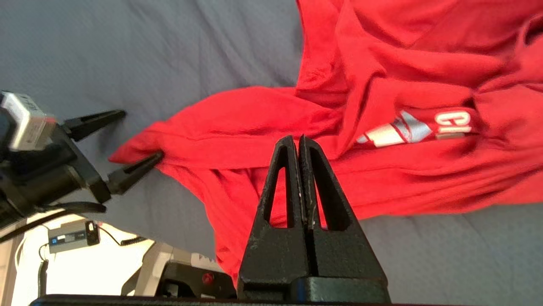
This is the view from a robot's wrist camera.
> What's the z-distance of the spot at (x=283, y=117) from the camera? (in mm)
~308 millimeters
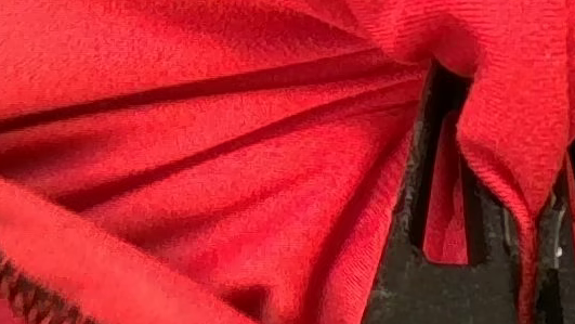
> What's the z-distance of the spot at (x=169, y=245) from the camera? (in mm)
~147 millimeters
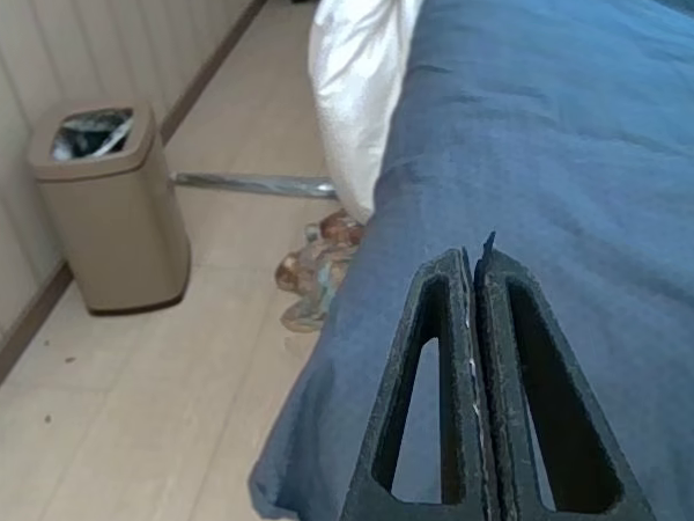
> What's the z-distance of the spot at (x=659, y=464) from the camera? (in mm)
~335 millimeters
